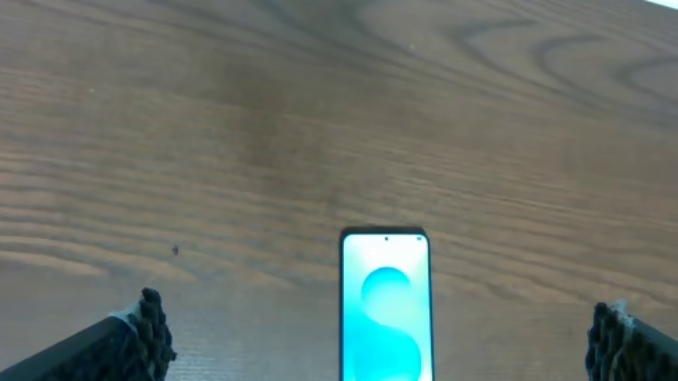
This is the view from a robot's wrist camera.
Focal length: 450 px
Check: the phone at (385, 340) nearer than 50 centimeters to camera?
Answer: Yes
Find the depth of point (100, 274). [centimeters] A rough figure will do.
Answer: About 34 centimeters
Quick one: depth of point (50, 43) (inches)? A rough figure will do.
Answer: About 14 inches
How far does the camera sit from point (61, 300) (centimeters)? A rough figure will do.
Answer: About 33 centimeters
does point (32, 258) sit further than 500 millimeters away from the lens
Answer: No
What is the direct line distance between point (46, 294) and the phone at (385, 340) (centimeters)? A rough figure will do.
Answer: About 24 centimeters
